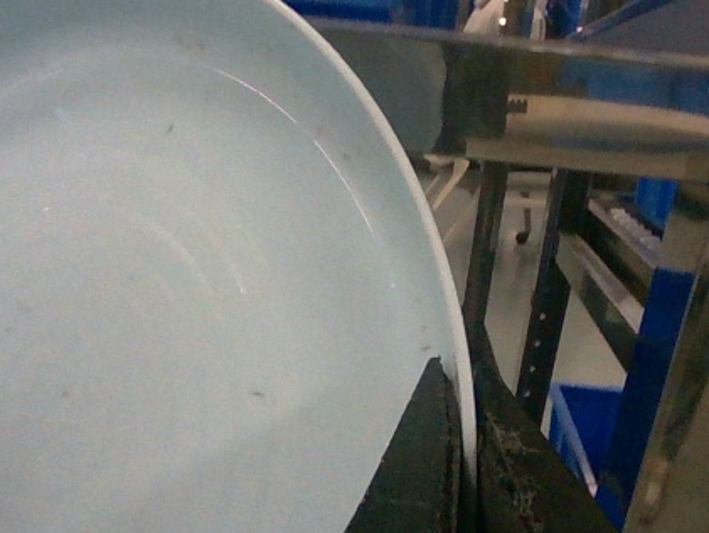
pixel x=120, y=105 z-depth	14.1 cm.
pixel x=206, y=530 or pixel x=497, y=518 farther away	Pixel x=206, y=530.
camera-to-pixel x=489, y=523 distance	7.9 cm.
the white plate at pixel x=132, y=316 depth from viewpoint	13.2 cm.
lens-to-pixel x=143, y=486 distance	12.7 cm.
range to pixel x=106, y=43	14.0 cm.
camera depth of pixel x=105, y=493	13.1 cm.
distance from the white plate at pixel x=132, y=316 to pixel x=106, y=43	5.7 cm.
